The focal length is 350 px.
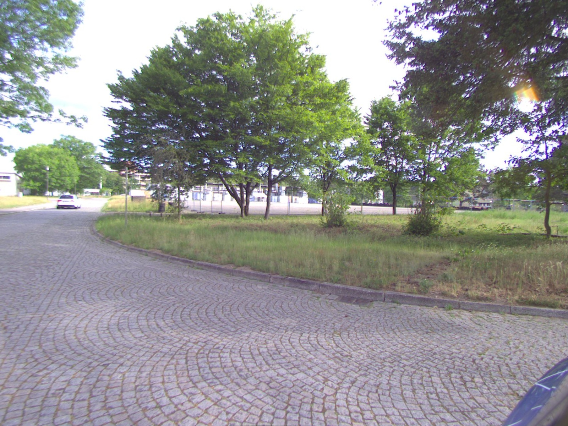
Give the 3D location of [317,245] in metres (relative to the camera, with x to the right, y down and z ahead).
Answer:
(0.82, 0.77, 8.89)

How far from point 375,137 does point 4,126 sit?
91.7ft

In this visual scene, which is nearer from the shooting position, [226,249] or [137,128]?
[226,249]

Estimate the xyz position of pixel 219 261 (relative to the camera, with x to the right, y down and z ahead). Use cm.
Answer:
(-146, 107, 794)

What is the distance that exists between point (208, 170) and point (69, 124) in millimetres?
11107

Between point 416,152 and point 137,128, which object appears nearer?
point 137,128

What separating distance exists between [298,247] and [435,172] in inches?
821

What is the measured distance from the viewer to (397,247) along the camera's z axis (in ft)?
32.0

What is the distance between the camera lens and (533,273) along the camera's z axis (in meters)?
6.62

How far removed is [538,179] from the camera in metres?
14.0

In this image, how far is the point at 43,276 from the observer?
604 cm

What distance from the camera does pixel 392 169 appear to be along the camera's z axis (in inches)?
1099

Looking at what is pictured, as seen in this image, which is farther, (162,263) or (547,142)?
(547,142)

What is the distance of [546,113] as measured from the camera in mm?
12119

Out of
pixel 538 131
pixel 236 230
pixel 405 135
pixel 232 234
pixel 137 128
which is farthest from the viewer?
pixel 405 135

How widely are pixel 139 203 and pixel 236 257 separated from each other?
28.4m

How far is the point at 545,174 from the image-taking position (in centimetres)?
1421

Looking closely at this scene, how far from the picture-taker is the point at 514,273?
669 centimetres

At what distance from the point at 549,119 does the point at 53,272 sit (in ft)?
48.1

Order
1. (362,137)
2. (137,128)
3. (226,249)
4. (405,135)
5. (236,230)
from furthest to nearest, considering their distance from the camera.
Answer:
1. (405,135)
2. (362,137)
3. (137,128)
4. (236,230)
5. (226,249)

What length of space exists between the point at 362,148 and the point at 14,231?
757 inches

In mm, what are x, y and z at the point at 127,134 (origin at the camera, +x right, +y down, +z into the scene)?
(-8962, -4336, 19606)

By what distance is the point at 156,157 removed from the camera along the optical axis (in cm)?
1551
